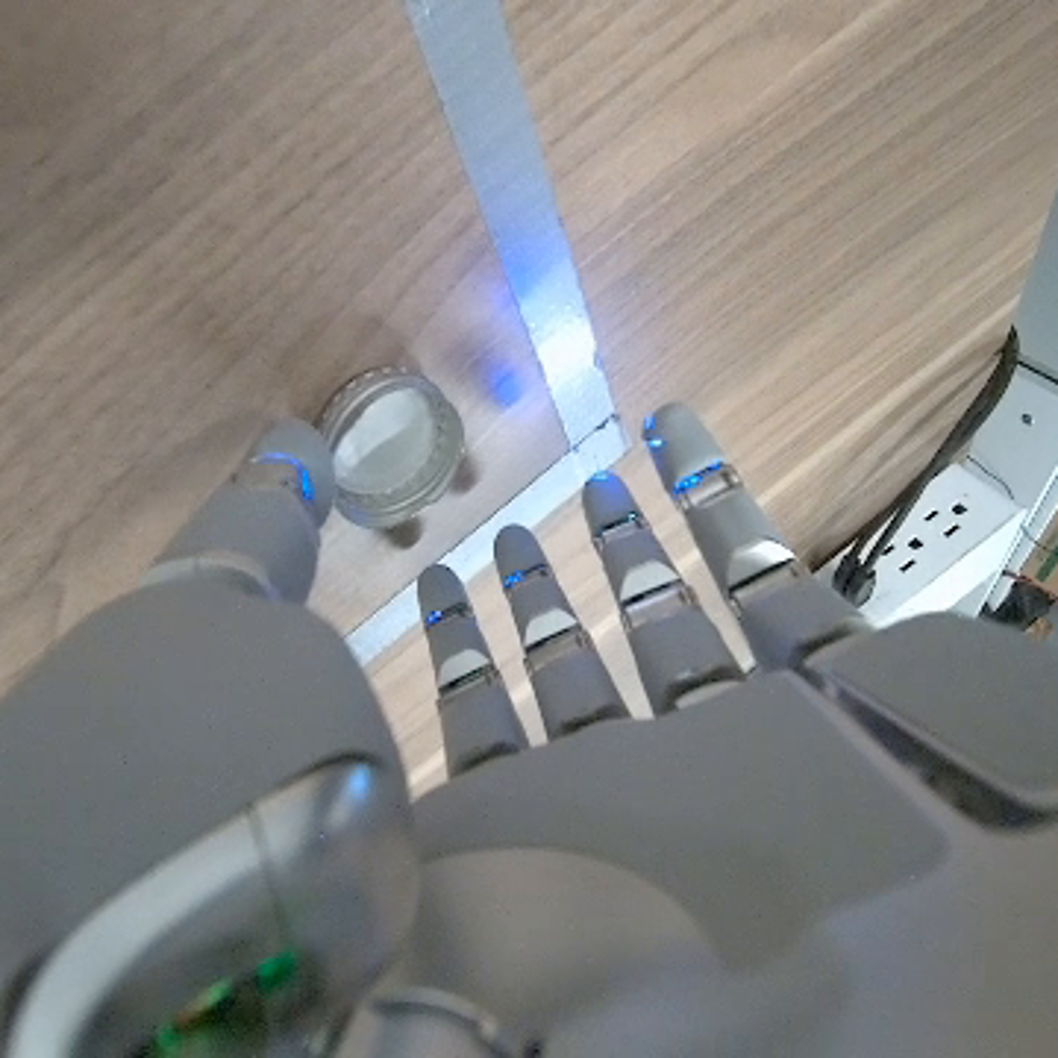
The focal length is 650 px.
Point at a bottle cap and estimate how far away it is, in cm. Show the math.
Location: (395, 442)
Edge pixels: (380, 368), (408, 519)
Apparent size = sqrt((408 - 380)**2 + (519 - 368)**2) = 154 px
Real size ~ 4.0 cm
Depth = focal length * real size / apparent size = 650 * 4.0 / 154 = 16.9 cm
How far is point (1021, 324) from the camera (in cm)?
121.0
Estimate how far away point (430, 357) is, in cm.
17.1
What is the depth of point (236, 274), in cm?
13.6
